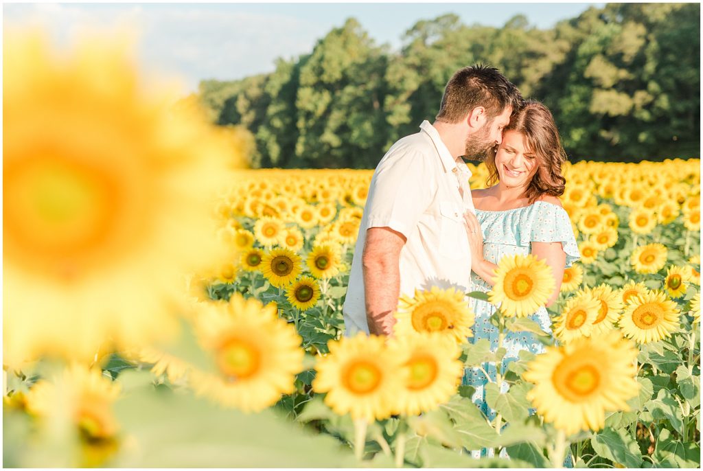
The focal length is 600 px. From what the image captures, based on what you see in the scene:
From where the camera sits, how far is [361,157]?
5162 cm

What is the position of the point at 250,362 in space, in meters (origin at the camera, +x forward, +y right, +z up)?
(1.08, -0.18, -0.23)

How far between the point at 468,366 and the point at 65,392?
1142mm

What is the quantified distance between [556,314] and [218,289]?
300 cm

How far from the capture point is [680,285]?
3.87 metres

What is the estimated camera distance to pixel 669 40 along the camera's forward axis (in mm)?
34125

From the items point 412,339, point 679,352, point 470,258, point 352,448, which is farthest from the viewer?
point 679,352

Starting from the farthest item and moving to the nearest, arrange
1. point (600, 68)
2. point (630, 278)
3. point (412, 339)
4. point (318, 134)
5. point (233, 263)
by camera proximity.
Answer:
1. point (318, 134)
2. point (600, 68)
3. point (630, 278)
4. point (233, 263)
5. point (412, 339)

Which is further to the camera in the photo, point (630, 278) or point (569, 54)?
point (569, 54)

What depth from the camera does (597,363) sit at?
1312 millimetres

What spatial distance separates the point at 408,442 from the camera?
1.34 m

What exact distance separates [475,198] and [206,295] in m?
2.61

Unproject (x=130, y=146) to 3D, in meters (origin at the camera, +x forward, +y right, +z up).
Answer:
(0.69, -0.25, 0.10)

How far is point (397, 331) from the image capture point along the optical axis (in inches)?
61.4

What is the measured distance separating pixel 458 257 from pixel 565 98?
38.9 metres

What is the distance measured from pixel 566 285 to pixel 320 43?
55.7m

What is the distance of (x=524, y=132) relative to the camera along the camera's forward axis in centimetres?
321

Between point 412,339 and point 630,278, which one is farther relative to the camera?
point 630,278

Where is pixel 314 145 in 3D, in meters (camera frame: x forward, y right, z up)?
(52.91, -3.28, 7.85)

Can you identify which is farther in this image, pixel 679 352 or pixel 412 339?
pixel 679 352

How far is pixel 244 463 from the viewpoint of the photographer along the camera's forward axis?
0.61 m

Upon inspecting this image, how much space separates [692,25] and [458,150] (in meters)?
38.2

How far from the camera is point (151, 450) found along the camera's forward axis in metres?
0.62
